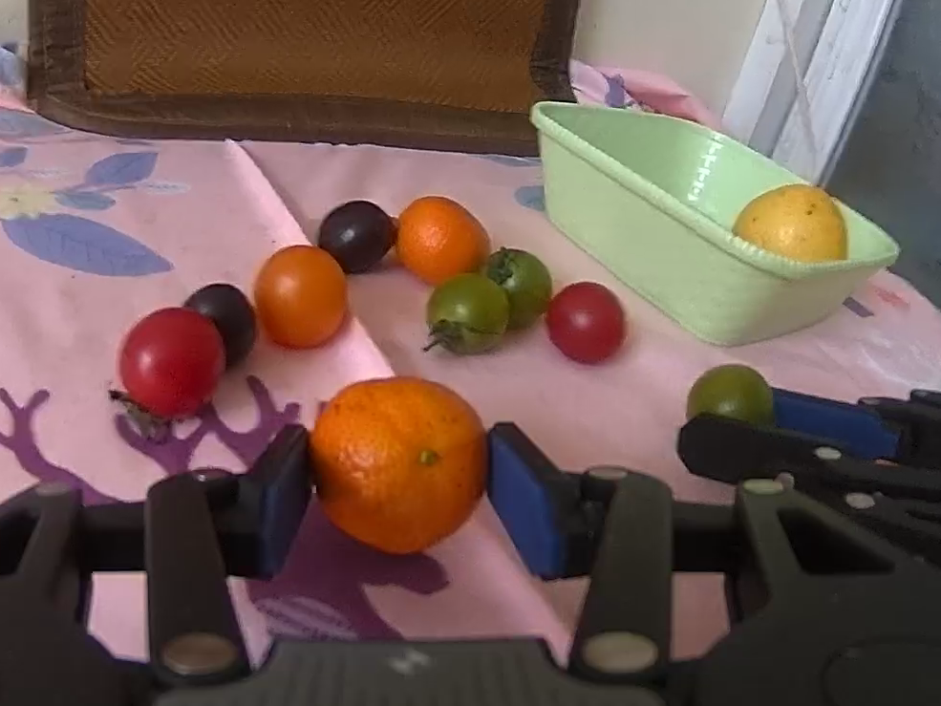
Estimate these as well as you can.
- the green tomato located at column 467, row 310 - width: 2.8 cm
